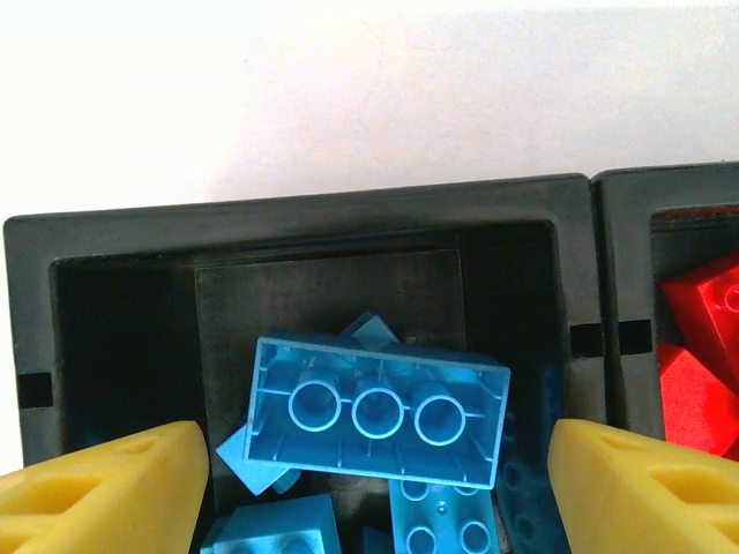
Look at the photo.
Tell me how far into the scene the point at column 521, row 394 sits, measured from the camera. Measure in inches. From the lens, the point at column 521, row 394 is about 4.6 in away.
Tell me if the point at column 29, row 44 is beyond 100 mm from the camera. Yes.
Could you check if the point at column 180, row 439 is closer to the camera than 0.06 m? No.
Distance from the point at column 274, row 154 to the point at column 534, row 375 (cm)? The direct distance between the point at column 534, row 375 and the point at column 274, row 154 works out to 11.7 cm.
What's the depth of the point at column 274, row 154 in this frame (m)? The distance from the camera to the point at column 274, row 154 is 0.167 m.
